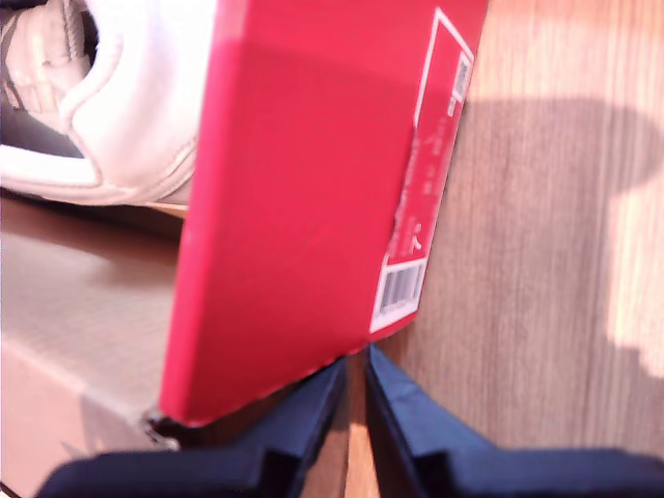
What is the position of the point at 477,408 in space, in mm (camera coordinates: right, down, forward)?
(42, 48, 150)

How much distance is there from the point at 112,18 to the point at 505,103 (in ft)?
0.346

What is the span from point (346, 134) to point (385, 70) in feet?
0.054

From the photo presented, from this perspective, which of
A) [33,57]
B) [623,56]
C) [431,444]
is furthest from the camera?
[33,57]

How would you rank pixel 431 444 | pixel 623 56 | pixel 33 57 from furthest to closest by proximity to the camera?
1. pixel 33 57
2. pixel 623 56
3. pixel 431 444

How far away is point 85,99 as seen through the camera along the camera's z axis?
114mm

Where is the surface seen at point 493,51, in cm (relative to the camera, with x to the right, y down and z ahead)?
(4.4, -6.1, 13.9)

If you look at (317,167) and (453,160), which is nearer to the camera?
(317,167)

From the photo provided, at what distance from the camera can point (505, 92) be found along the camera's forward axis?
0.138 m

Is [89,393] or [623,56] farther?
[623,56]

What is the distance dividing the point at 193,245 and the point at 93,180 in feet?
0.293

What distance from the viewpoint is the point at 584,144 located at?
13.0 cm

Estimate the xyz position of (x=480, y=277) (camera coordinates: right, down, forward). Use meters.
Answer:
(0.043, 0.006, 0.146)

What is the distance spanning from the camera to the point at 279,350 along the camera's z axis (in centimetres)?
9.3

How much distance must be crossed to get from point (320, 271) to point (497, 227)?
7.0 cm

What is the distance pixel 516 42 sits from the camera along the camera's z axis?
0.447 ft

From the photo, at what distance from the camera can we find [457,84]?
12.5cm

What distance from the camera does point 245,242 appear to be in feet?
0.251

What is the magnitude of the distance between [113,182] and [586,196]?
0.133 meters

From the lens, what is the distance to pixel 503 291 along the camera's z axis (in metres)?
0.143

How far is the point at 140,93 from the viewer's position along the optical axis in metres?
0.114

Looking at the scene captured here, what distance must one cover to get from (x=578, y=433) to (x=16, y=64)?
0.812ft

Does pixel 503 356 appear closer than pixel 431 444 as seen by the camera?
No
